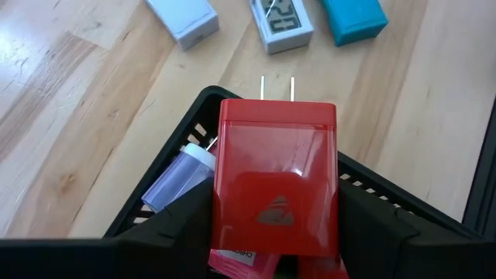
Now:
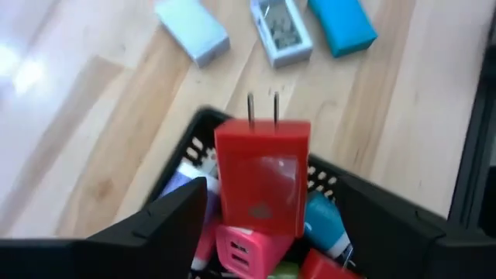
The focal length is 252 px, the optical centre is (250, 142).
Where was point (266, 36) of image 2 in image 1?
[261, 17]
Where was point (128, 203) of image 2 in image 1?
[93, 200]
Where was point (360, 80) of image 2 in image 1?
[366, 71]
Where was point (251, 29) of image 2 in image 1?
[244, 8]
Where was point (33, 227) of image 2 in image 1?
out of view
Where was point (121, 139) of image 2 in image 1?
[90, 128]
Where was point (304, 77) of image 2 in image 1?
[302, 66]
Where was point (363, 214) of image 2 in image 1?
on the gripper
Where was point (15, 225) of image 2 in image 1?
out of view
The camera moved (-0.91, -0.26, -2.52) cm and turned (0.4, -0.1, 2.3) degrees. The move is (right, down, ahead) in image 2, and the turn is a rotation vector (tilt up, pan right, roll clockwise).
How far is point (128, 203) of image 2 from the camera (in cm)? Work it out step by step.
In image 1: (93, 200)
Lens distortion: small
Without the rotation = (93, 200) rotated by (-0.4, 0.1, -2.3) degrees = (96, 208)
Shift in x = 96 - 128 = -32 px
Pixels from centre = 96 - 250 = -154 px
Depth = (focal length * move right - pixels from centre * move ahead) / shift = (252 * (-0.91) - (-154) * (-2.52)) / (-32) = (-229.32 - 388.08) / (-32) = -617.4 / (-32) = 19.3 cm
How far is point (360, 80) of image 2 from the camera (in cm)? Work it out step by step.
In image 1: (366, 71)
Lens distortion: small
Without the rotation = (366, 71) rotated by (-0.4, 0.1, -2.3) degrees = (363, 68)
Shift in y = 68 - 80 = -12 px
Pixels from centre = 68 - 142 = -74 px
Depth = (focal length * move down - pixels from centre * move ahead) / shift = (252 * (-0.26) - (-74) * (-2.52)) / (-12) = (-65.52 - 186.48) / (-12) = -252 / (-12) = 21.0 cm
